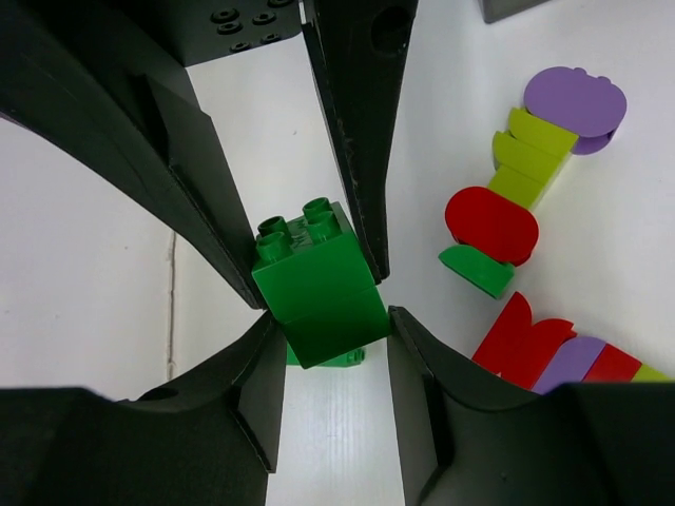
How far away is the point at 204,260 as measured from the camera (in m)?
0.390

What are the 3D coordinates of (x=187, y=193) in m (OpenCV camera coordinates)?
(-0.036, -0.015, 0.094)

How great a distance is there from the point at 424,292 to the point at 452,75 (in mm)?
178

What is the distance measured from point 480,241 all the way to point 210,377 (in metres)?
0.226

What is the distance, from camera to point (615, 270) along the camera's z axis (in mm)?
271

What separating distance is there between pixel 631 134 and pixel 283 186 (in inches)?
10.58

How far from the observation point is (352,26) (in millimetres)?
73

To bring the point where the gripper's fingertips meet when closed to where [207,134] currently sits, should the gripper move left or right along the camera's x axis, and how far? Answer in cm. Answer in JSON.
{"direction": "left", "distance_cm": 3.8}

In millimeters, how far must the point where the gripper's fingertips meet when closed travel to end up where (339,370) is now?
189

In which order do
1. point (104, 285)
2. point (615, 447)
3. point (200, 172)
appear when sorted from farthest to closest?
point (104, 285), point (200, 172), point (615, 447)

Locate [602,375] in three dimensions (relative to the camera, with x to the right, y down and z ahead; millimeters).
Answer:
(146, 67, 233)

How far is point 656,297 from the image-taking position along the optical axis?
0.260 m

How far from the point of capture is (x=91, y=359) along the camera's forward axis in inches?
16.31

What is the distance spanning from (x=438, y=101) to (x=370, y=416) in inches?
9.99

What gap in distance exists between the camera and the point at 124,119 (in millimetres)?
76

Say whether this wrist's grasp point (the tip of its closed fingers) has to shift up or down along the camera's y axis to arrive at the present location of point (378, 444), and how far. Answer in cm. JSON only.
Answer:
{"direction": "down", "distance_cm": 11.6}

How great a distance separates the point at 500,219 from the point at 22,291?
51.4 centimetres

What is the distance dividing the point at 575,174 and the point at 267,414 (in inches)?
10.93

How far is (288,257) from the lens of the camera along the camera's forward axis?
118 mm

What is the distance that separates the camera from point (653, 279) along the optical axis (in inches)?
10.34

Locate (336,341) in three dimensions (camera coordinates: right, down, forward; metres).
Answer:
(-0.003, 0.026, 0.131)

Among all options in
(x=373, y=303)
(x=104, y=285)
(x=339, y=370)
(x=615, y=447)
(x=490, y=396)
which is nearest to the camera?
(x=615, y=447)

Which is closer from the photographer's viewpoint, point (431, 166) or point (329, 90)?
point (329, 90)

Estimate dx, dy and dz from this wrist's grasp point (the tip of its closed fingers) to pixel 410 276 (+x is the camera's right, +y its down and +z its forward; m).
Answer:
(0.053, -0.007, 0.170)

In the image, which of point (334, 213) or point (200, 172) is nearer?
point (200, 172)

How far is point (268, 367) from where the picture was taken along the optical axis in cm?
10.5

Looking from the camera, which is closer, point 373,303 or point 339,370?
point 373,303
